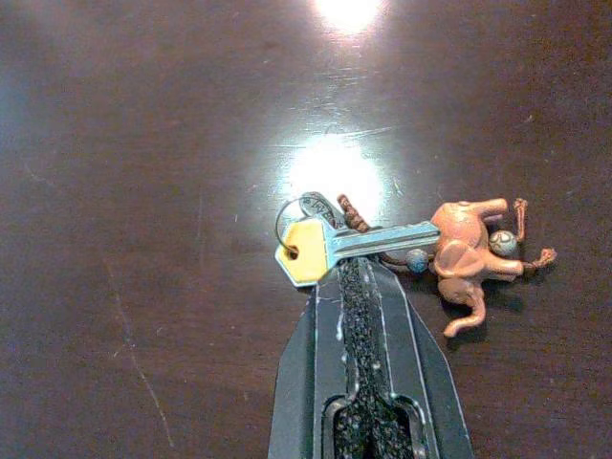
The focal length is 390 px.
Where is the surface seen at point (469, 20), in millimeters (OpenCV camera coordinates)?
(63, -81, 150)

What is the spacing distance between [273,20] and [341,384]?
0.563ft

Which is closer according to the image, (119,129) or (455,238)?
(455,238)

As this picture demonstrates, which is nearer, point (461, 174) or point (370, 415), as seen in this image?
point (370, 415)

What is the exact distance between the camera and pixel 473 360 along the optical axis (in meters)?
0.109

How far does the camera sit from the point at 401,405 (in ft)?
0.212

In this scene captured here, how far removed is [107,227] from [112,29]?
0.129 metres

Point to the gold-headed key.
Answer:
[331,250]

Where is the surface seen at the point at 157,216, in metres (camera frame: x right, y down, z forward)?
(-0.063, -0.005, 0.162)

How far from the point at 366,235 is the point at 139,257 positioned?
0.100 meters

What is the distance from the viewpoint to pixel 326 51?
0.167 meters

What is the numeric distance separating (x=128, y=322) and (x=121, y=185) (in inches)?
2.55

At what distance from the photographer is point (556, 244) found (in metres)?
0.113

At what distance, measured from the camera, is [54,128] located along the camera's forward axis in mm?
211

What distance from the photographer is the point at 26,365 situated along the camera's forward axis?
157mm

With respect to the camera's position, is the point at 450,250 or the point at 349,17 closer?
the point at 450,250

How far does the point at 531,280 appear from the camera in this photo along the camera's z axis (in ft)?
0.369

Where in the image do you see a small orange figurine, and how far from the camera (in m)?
(469,253), 0.107 m

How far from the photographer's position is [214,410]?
12.5 cm
